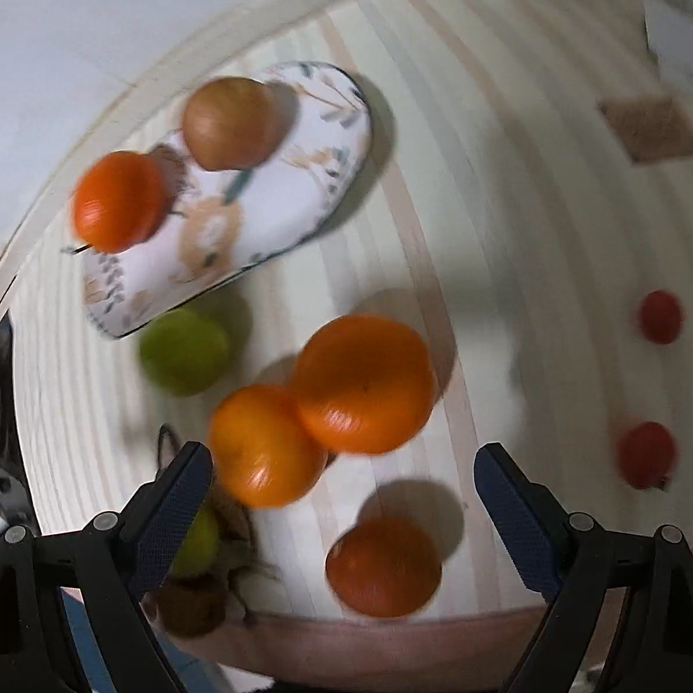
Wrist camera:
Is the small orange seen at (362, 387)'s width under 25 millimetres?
No
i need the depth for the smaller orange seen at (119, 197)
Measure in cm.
19.6 centimetres
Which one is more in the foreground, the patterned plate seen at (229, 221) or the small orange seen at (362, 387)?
The small orange
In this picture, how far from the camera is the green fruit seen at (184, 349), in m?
0.178 metres
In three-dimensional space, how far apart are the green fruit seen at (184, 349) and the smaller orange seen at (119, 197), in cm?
12.5 centimetres
